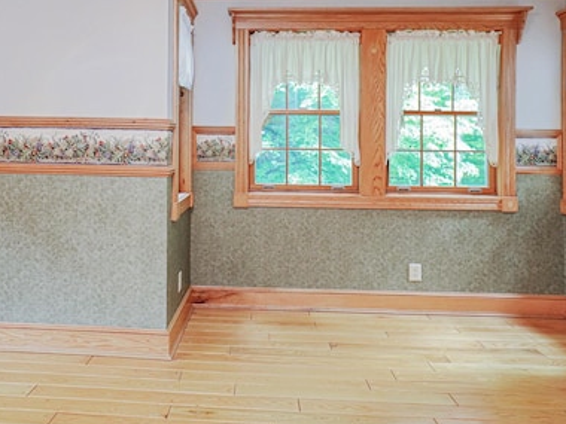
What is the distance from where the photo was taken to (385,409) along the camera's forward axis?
284 cm

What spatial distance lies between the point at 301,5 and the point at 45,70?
6.62ft

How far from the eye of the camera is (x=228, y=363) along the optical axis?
10.9 ft

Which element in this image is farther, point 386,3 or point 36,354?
point 386,3

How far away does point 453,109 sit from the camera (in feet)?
14.9

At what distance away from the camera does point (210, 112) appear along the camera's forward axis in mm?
4378

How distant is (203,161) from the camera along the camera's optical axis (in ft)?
14.5

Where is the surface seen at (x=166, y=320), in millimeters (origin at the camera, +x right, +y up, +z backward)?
(-679, -627, -3359)

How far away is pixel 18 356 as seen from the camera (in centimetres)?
325

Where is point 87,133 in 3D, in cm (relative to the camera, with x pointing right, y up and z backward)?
(-113, 46, -325)

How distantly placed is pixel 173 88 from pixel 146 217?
801mm

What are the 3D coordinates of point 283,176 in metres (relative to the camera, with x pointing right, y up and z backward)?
(0.00, 0.28, -4.56)

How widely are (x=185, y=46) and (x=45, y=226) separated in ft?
4.78

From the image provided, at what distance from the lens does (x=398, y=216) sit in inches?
177

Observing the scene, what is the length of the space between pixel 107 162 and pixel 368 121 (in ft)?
6.69

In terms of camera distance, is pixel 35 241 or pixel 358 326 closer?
pixel 35 241

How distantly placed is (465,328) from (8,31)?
3523mm

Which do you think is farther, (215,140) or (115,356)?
(215,140)

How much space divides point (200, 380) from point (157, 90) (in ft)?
5.27

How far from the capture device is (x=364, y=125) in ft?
14.5

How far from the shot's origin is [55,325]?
335 centimetres
